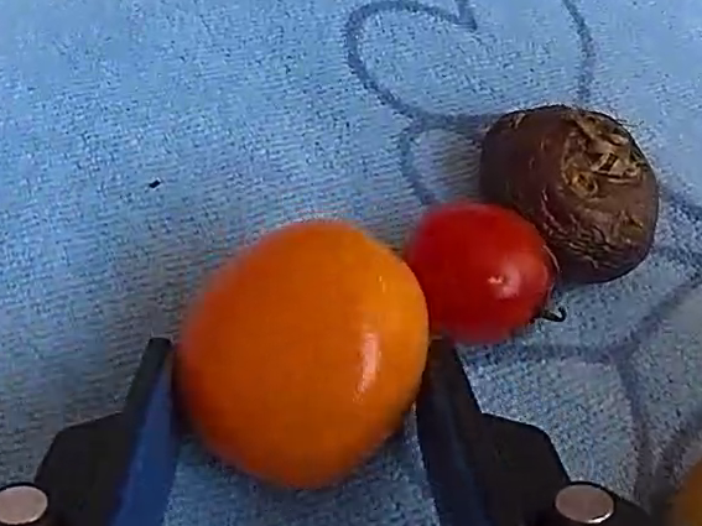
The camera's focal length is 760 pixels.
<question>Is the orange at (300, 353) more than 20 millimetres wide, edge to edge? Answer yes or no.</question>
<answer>yes</answer>
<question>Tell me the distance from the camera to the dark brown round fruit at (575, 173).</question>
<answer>roughly 144 millimetres</answer>
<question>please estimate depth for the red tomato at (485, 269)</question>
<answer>roughly 129 millimetres</answer>
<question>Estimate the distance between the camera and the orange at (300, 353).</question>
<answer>roughly 105 millimetres</answer>
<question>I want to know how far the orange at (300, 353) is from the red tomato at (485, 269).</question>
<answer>roughly 41 millimetres</answer>
